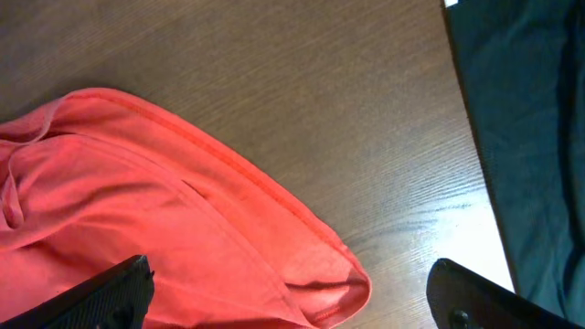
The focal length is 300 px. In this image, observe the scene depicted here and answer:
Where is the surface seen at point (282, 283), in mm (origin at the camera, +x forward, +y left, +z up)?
(295, 7, -120)

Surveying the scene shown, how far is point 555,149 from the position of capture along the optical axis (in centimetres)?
26.4

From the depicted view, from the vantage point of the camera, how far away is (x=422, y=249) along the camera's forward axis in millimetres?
288

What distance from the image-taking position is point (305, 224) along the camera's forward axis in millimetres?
287

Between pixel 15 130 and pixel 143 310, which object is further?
pixel 15 130

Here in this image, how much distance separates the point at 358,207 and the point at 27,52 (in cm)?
34.2

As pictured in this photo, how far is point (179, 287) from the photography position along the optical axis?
0.303m

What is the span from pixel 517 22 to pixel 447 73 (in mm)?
67

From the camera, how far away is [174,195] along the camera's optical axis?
0.288m

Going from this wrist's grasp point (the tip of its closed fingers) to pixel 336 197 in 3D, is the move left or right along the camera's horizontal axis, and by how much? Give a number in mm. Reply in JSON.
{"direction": "right", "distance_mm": 45}

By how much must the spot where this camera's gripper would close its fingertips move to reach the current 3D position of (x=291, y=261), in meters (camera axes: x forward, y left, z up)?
(0.199, -0.001, -0.063)

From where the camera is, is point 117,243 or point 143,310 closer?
point 143,310

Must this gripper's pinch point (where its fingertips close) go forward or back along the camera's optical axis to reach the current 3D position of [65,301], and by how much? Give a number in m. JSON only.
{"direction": "back", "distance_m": 0.031}

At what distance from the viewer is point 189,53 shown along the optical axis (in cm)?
26.7

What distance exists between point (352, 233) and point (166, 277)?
194 mm

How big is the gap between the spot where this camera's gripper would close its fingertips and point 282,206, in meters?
0.191

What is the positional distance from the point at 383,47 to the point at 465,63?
0.073m

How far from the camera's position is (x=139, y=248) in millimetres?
300

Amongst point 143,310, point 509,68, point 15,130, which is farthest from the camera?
point 15,130

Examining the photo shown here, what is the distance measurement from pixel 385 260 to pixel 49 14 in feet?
1.276

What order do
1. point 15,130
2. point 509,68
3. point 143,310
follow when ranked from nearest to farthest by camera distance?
1. point 143,310
2. point 509,68
3. point 15,130

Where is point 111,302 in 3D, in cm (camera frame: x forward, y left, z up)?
(7.4, 4.5, -3.5)

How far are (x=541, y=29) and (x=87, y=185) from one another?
0.437m

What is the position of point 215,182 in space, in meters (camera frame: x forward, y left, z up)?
(0.284, 0.071, -0.018)

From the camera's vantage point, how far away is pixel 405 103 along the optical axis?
0.266 metres

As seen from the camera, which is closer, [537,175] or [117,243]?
[537,175]

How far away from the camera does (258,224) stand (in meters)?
0.289
